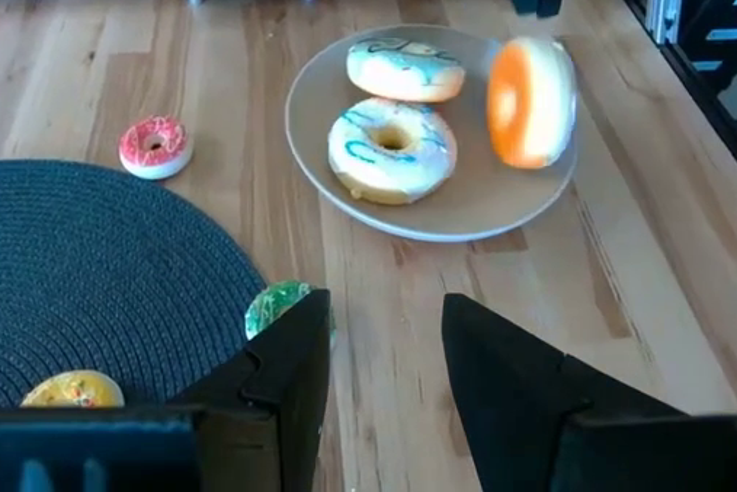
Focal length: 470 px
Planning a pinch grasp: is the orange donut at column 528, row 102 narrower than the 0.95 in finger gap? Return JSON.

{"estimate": false}

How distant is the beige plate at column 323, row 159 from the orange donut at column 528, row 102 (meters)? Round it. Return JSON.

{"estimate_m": 0.13}

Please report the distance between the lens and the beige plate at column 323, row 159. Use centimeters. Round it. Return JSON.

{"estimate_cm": 31}

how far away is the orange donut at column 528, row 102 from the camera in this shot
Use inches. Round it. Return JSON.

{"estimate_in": 11}

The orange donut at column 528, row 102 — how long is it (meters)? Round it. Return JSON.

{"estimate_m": 0.08}

